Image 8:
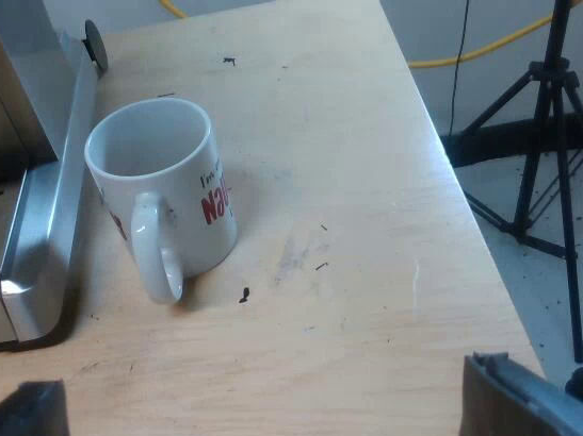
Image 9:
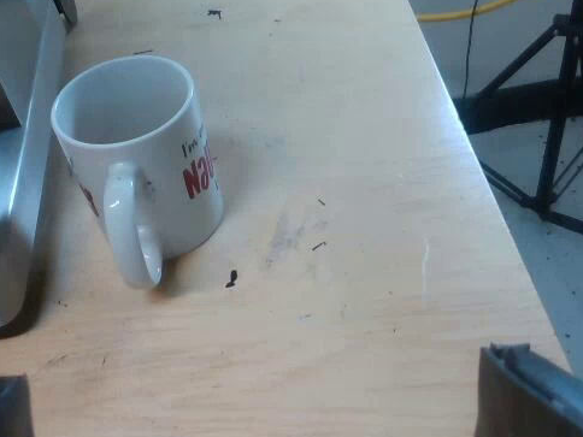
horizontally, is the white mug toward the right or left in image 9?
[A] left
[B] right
A
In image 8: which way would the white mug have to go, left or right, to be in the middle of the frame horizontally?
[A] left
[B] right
B
